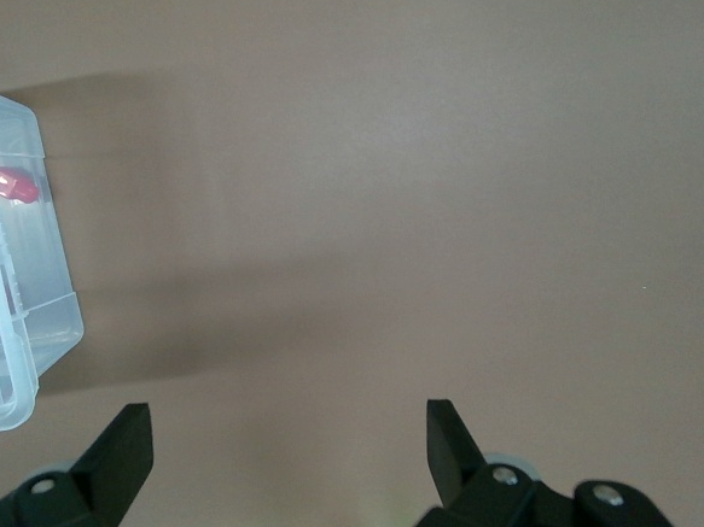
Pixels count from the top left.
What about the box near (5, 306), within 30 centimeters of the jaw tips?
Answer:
no
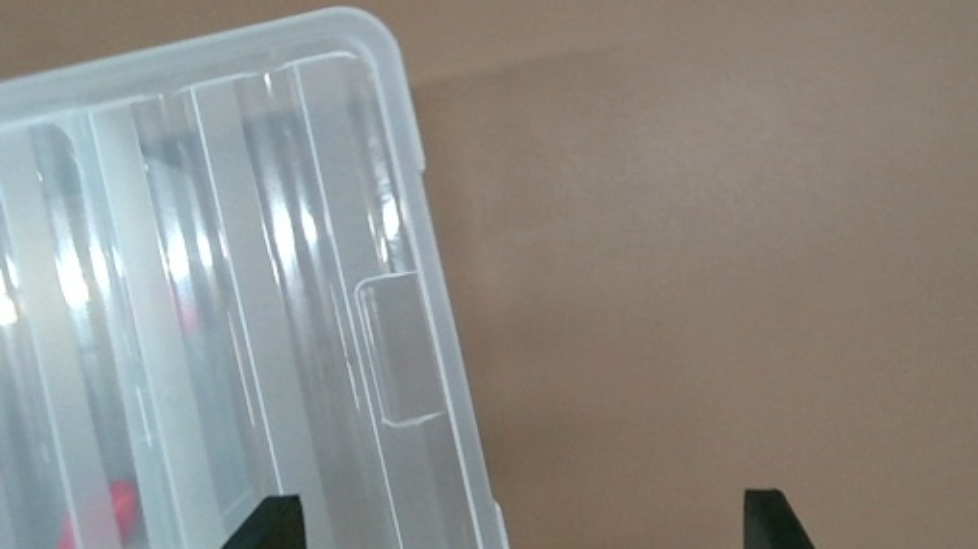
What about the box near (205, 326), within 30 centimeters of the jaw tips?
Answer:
no
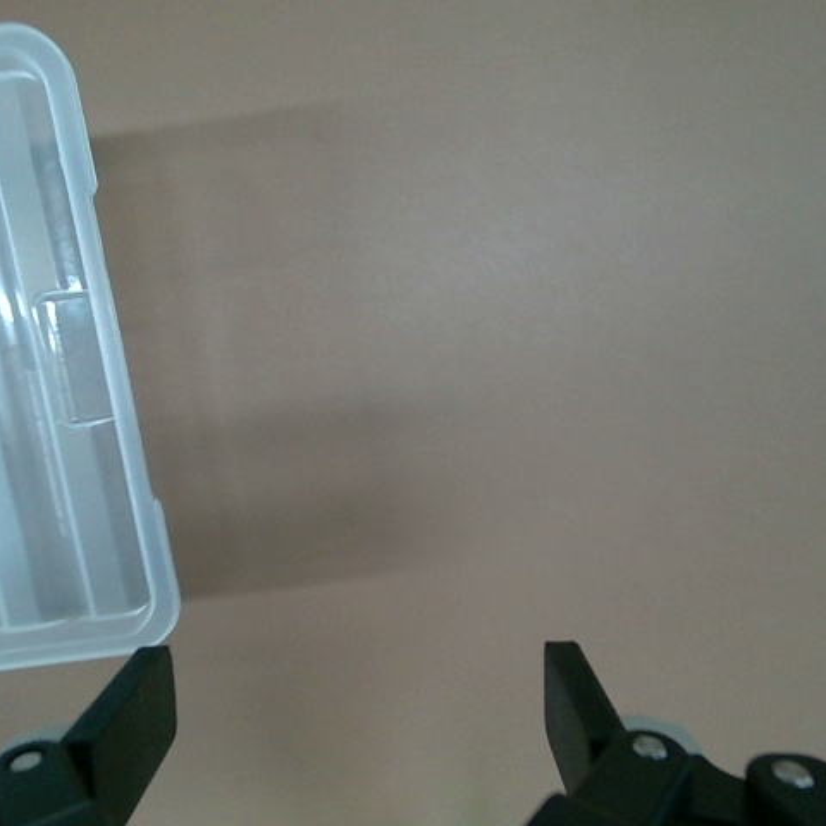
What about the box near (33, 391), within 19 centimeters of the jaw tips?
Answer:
no
